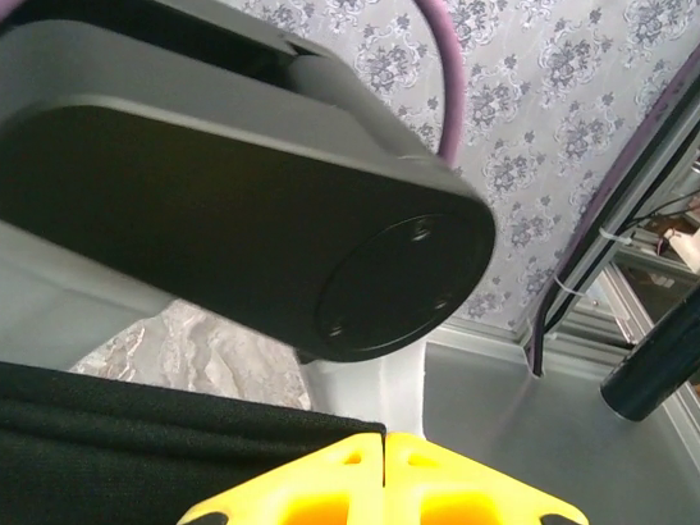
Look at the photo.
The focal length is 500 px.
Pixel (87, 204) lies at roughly 81 mm from the camera.
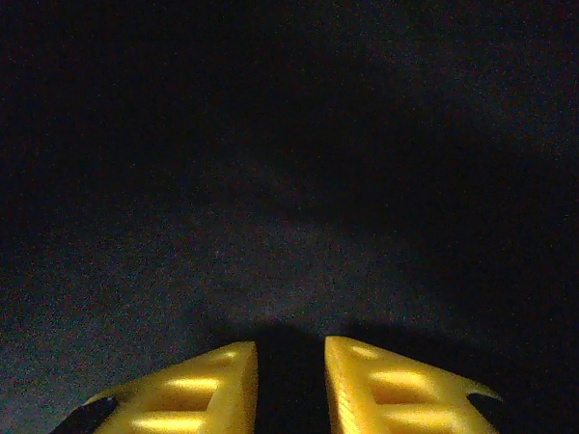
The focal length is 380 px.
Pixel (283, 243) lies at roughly 113 mm from the camera.
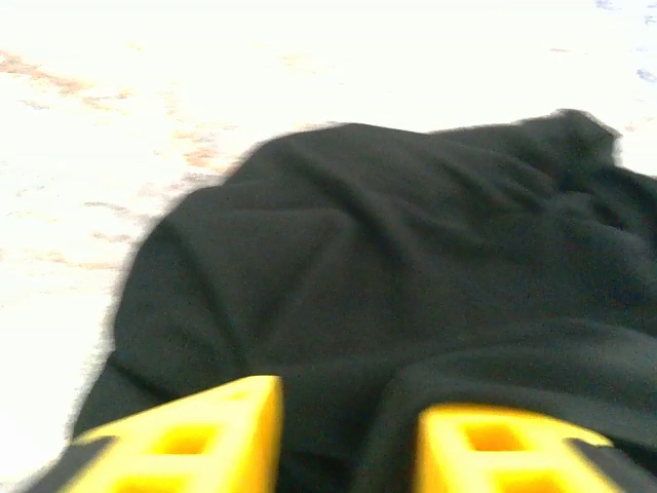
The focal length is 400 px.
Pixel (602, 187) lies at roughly 349 mm from the camera.
